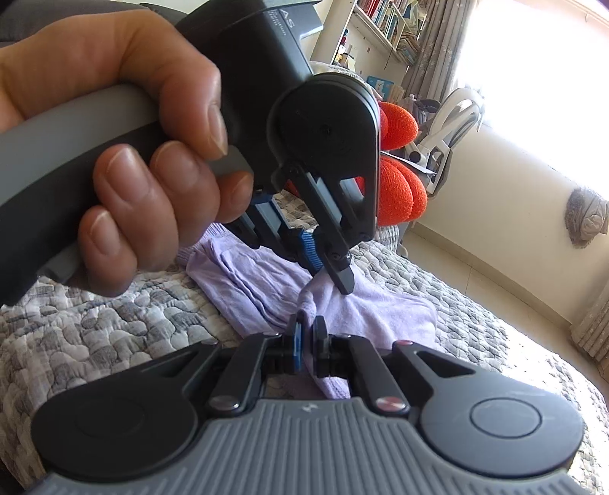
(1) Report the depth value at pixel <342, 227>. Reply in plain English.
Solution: Estimated at 0.13 meters.
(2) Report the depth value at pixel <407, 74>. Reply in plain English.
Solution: Estimated at 1.76 meters.
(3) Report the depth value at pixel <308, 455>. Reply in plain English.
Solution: Estimated at 0.04 meters.
